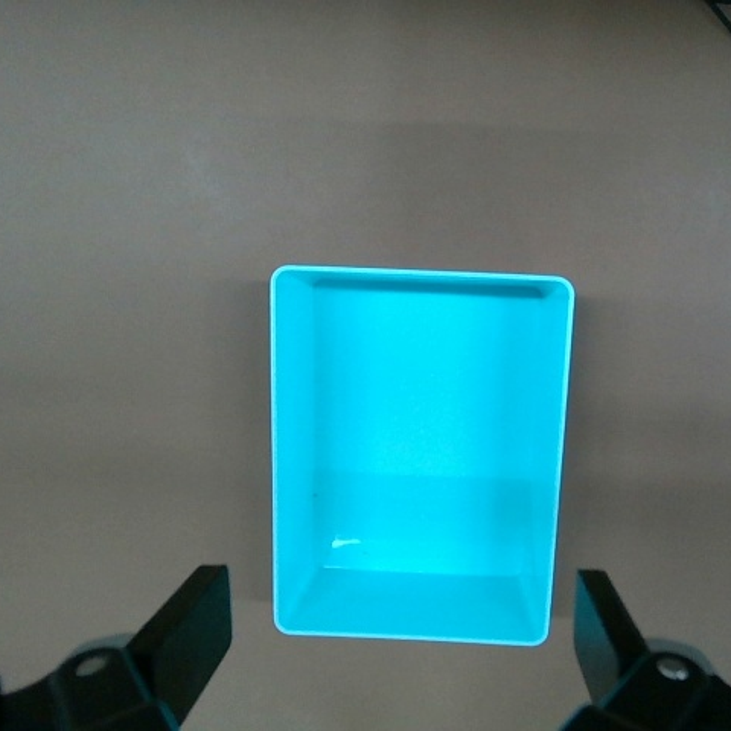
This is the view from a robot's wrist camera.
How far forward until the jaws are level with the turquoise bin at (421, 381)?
0.398 metres
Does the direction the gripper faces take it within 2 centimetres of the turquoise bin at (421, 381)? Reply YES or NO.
YES
